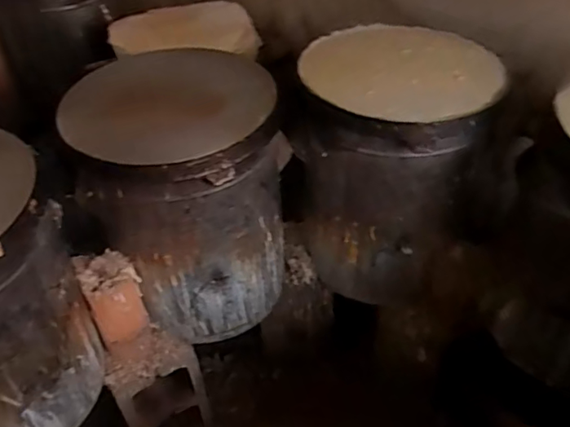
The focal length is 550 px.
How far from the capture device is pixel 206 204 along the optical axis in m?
0.963

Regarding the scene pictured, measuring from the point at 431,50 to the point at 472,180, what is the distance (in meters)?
0.272

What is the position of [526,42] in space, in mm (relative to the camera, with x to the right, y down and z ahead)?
(584, -413, 1340)

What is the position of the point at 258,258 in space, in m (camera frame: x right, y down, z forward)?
(-0.052, 0.090, 1.106)

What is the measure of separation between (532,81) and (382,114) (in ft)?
2.034

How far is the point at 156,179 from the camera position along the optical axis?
0.904 meters

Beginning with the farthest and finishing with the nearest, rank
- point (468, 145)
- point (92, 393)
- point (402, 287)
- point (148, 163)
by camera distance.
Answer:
1. point (402, 287)
2. point (92, 393)
3. point (468, 145)
4. point (148, 163)

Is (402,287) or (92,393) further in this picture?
(402,287)

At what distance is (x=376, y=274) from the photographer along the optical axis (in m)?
1.242

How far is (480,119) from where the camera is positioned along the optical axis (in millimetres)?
963

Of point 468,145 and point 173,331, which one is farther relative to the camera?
point 173,331

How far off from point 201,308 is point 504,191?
654mm

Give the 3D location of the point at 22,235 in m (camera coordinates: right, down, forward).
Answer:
(-0.386, 0.032, 0.812)

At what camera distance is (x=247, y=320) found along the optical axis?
1210mm

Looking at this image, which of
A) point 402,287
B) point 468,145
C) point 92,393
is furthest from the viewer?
point 402,287

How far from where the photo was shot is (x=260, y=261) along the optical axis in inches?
44.35

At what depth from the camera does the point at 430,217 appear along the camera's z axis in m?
1.128

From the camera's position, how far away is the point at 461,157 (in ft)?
3.387

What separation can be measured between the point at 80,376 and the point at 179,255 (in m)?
0.302

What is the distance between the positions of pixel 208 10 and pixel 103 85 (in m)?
0.683

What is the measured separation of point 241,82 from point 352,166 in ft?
0.877

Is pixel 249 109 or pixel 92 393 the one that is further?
pixel 92 393

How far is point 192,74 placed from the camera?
108.7 cm
